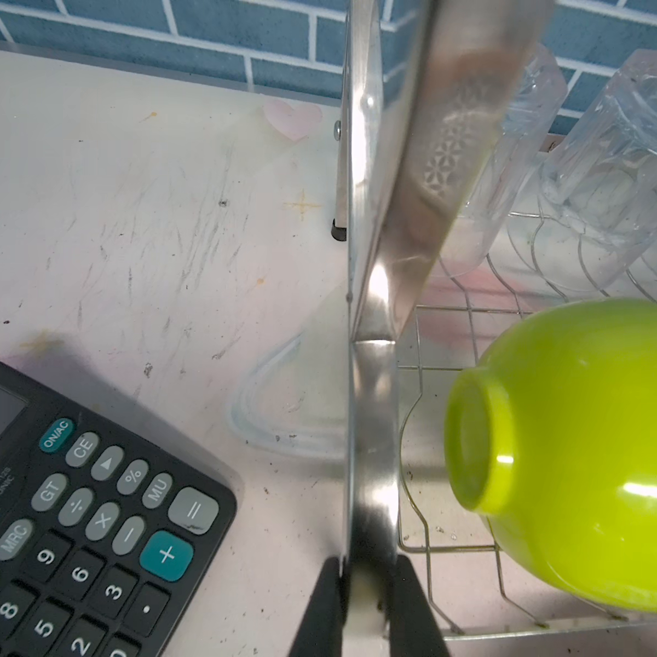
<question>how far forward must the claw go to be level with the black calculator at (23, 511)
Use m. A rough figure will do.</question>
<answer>Roughly 0.07 m.</answer>
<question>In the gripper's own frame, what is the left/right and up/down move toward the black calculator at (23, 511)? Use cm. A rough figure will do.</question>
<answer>The gripper should go 16 cm left and 5 cm down.</answer>
